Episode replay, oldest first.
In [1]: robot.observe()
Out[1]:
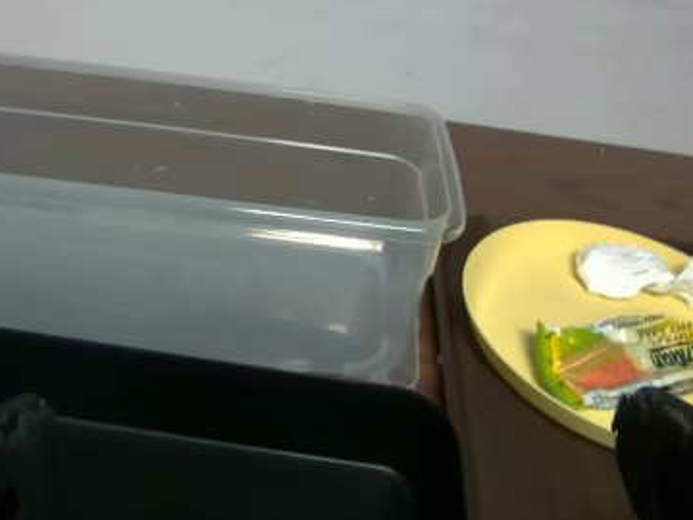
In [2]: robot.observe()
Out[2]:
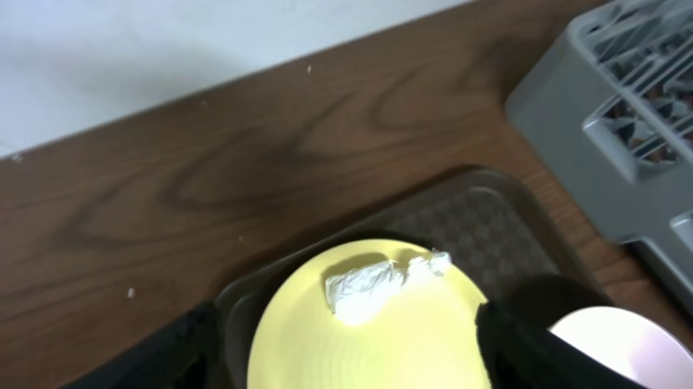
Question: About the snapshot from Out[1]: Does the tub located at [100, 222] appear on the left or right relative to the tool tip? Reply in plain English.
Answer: My answer: left.

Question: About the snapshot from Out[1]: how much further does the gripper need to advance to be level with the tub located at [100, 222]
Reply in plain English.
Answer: It's 0.171 m.

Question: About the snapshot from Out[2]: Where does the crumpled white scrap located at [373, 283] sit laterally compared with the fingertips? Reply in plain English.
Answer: 0.019 m right to line up with the crumpled white scrap located at [373, 283].

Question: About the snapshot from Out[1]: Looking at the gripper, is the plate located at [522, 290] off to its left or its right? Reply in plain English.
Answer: Right, as far as I can tell.

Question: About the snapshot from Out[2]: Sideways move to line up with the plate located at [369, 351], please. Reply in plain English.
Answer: About 0.015 m right, I think.

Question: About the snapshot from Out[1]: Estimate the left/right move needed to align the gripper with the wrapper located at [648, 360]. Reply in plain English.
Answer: Should be 0.173 m right.

